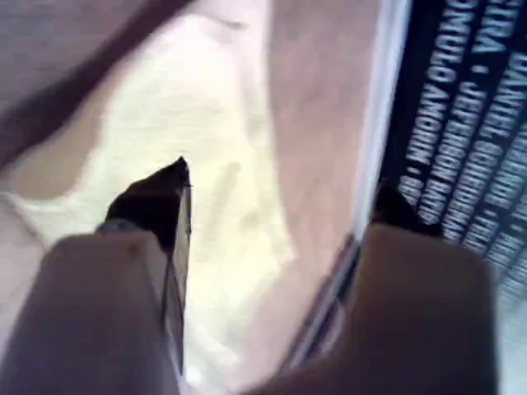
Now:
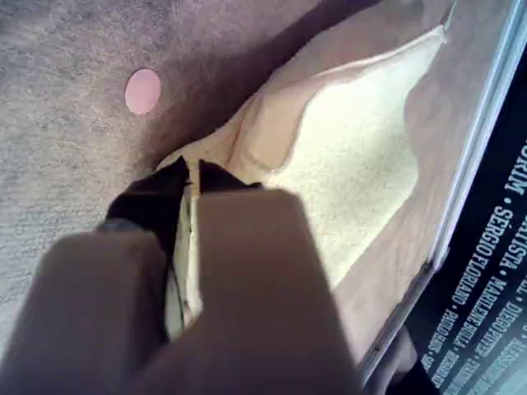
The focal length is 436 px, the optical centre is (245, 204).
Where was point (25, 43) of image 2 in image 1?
out of view
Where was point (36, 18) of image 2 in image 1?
out of view
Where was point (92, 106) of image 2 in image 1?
out of view
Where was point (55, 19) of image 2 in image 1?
out of view
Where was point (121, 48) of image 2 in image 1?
out of view
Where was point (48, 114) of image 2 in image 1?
out of view
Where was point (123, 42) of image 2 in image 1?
out of view
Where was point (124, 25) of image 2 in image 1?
out of view
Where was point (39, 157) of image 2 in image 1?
out of view
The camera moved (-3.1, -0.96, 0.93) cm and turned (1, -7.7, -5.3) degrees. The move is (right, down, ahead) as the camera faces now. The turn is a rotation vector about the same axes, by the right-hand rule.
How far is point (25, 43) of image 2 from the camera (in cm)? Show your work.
In image 1: out of view, so can't triangulate
Depth ≈ 8.3 cm
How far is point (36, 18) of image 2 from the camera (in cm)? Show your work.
In image 1: out of view, so can't triangulate
Depth ≈ 8.2 cm
